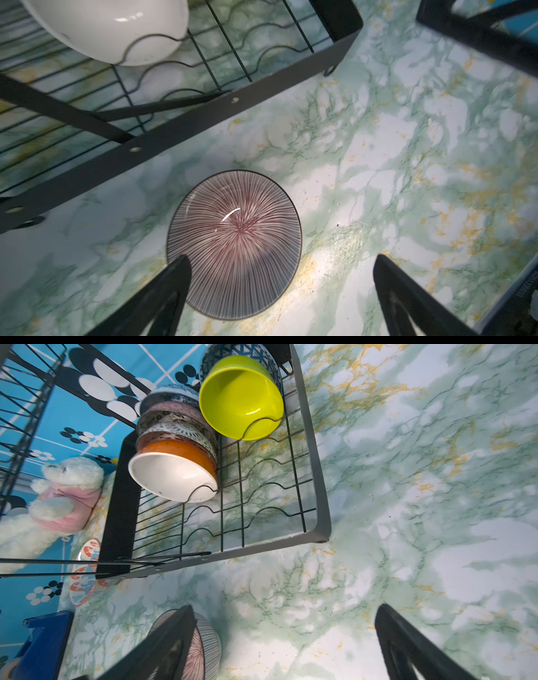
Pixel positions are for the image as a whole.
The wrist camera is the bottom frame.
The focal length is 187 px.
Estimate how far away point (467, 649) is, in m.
0.158
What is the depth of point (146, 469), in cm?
28.5
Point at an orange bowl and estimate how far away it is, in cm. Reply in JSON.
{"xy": [180, 450], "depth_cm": 24.8}
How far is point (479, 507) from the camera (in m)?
0.177
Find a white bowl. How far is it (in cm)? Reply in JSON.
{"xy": [171, 476], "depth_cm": 32.3}
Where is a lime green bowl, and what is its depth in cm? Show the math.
Position in the image: (241, 396)
Opposite edges: (213, 428), (269, 373)
Size in the image = √((269 − 213)² + (428 − 373)²) = 78 px
Physical size ≈ 11.0 cm
Depth = focal length × physical size ÷ size in the image = 187 × 11.0 ÷ 78 = 26.4 cm
